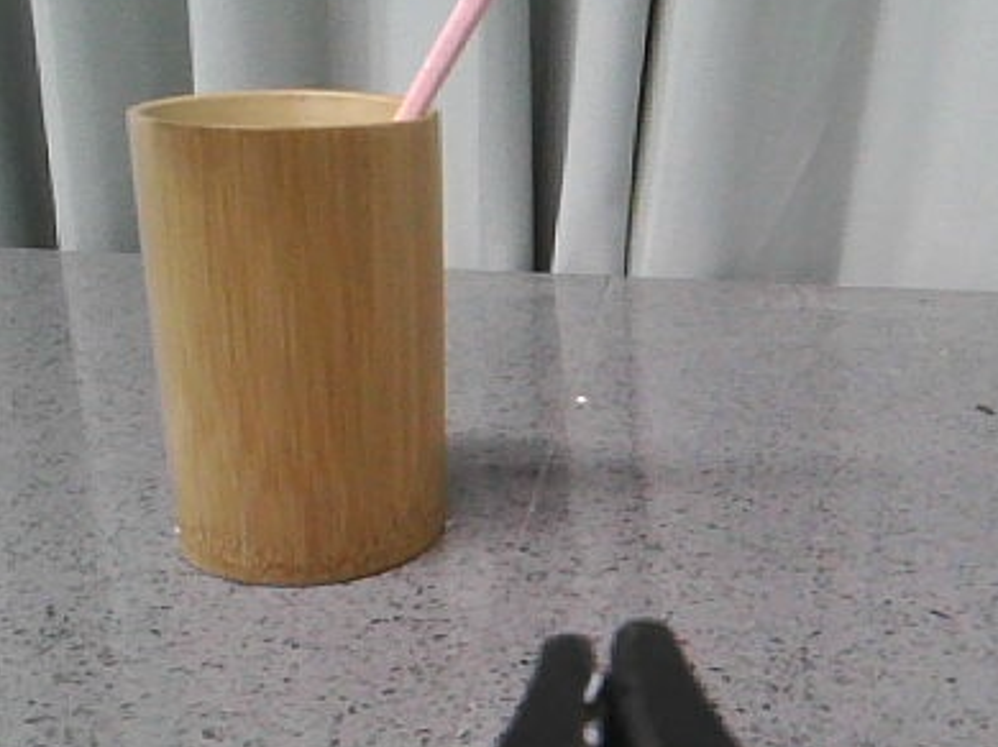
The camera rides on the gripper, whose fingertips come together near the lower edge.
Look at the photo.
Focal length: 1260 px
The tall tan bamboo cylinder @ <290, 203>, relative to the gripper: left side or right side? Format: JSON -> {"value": "left"}
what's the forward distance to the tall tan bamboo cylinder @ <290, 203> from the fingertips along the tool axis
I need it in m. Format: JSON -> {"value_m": 0.213}
